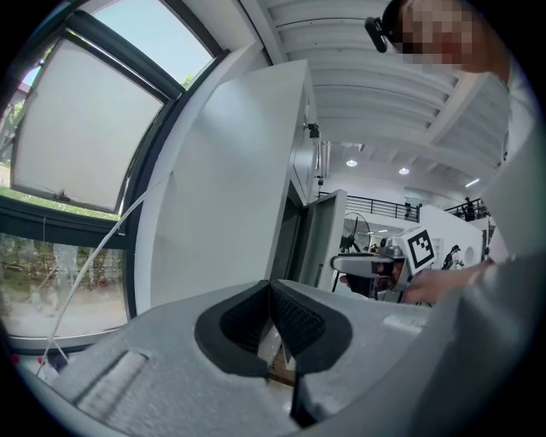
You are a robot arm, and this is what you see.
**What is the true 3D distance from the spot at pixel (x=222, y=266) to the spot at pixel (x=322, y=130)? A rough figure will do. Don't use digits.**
One hundred ninety-seven centimetres

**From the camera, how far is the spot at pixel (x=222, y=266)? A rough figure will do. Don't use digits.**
Twenty-three centimetres

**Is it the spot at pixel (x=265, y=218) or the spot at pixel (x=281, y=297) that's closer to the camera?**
The spot at pixel (x=281, y=297)

